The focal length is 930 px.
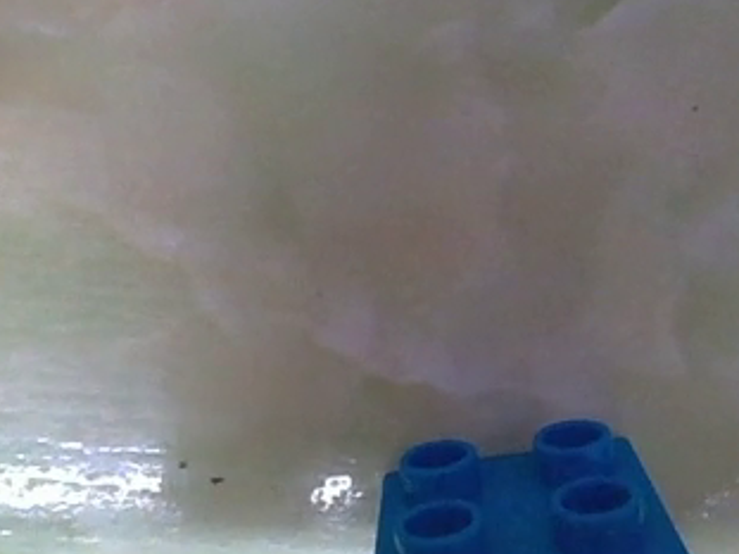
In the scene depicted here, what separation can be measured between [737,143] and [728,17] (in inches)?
0.58

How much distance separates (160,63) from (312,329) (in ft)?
0.120

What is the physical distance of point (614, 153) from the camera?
0.108 metres

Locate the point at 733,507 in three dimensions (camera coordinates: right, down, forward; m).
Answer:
(0.047, 0.030, 0.117)

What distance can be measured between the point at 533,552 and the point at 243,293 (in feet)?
0.154

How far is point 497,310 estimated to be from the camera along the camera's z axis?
0.372ft

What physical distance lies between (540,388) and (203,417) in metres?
0.043

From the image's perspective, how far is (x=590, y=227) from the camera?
0.362ft

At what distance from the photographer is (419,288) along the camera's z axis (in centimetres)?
11.4

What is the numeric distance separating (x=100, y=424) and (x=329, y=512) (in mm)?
31

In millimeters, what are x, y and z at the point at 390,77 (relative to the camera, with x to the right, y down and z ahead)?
(3, -23, 108)

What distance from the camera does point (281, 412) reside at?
11.8 cm

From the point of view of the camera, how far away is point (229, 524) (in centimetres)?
12.3

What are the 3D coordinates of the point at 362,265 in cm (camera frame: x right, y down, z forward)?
(-0.1, -0.2, 11.3)

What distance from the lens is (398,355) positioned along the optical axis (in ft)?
0.380

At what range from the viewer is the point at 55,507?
124mm

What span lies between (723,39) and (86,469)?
95 millimetres

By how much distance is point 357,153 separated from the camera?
11.0cm
